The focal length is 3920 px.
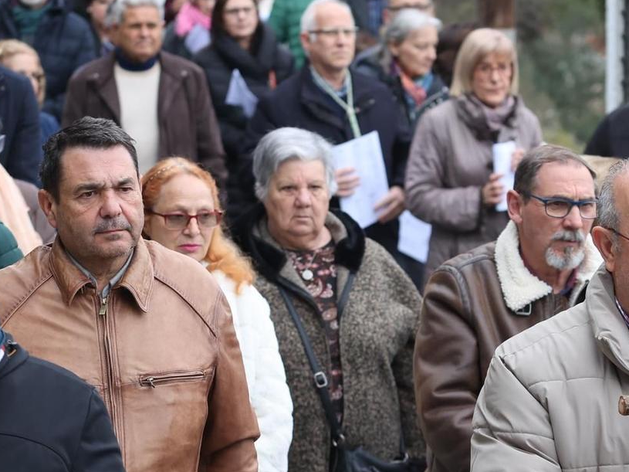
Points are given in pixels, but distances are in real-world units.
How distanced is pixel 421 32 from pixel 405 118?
43cm

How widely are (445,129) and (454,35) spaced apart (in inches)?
154

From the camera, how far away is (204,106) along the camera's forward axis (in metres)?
19.0

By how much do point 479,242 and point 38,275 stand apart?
7.50 m

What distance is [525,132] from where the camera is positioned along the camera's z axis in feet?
55.2

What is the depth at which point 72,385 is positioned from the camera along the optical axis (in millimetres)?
7403

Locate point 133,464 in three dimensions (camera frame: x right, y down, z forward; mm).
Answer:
(-397, 502, 8625)

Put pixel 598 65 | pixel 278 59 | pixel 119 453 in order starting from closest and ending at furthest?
pixel 119 453
pixel 278 59
pixel 598 65

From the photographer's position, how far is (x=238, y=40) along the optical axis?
2119cm

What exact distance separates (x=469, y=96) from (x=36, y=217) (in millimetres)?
2387

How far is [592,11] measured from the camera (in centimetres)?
6608

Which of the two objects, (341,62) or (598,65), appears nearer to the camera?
(341,62)

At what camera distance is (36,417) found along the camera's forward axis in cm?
719

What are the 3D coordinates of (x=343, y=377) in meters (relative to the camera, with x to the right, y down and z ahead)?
(0.09, 0.43, 12.06)

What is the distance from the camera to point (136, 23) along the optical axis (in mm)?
18711

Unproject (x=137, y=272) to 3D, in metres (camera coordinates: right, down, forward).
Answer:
(-0.40, 0.08, 8.81)

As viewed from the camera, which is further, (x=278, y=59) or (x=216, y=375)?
(x=278, y=59)

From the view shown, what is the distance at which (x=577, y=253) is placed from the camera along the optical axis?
1027 centimetres

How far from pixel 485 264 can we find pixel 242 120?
33.8 feet

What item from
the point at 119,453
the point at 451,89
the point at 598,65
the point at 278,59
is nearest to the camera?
the point at 119,453

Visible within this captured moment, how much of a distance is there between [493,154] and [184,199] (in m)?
5.57

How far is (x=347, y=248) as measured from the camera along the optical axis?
12181 mm

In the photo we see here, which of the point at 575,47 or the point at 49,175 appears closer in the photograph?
the point at 49,175
